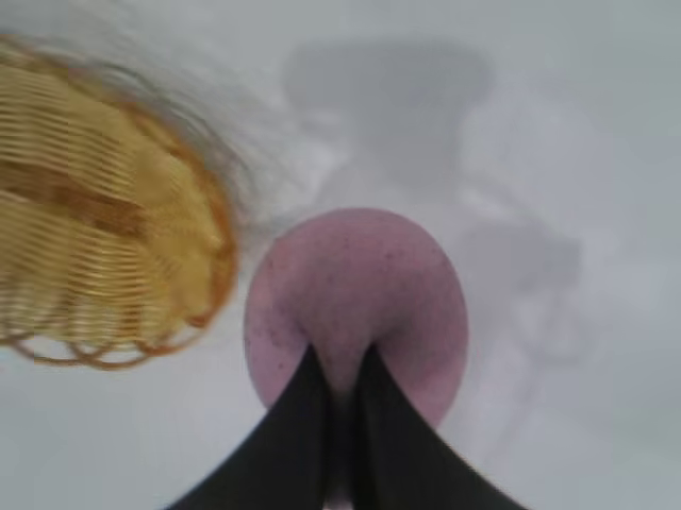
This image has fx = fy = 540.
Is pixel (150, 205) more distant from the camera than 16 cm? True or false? true
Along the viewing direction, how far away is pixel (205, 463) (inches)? 10.5 in
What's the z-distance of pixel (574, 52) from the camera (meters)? 0.217 m
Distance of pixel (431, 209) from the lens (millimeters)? 233 mm
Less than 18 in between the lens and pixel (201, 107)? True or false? true
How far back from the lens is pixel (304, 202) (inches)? 9.3 in
